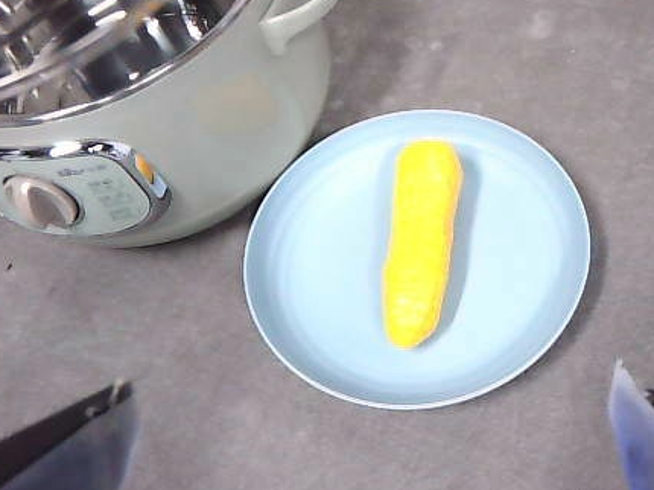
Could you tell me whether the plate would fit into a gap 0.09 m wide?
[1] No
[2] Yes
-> [1] No
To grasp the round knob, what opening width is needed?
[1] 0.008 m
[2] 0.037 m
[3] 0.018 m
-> [2] 0.037 m
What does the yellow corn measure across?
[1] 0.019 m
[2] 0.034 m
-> [2] 0.034 m
